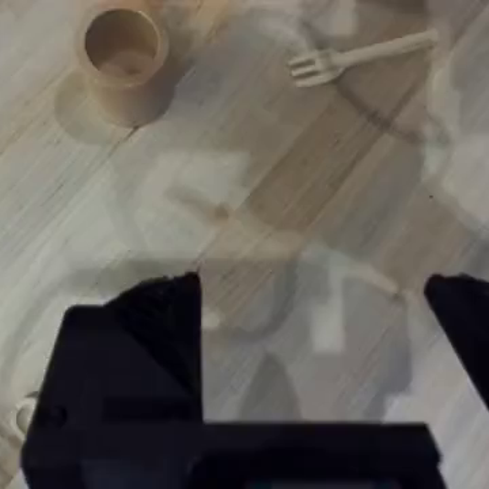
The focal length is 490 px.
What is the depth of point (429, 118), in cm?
35.6
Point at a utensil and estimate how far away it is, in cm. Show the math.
Position in the image: (319, 65)
Endpoints: (292, 75), (429, 30)
Span in the image = √((429 − 292)² + (75 − 30)²) = 144 px
Real span ≈ 10.8 cm
Depth = focal length × real span / span in the image = 490 × 10.8 / 144 = 36.8 cm
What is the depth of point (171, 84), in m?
0.34
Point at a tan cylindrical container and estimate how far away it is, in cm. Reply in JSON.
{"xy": [122, 49], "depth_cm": 32.8}
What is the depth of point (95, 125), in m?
0.34
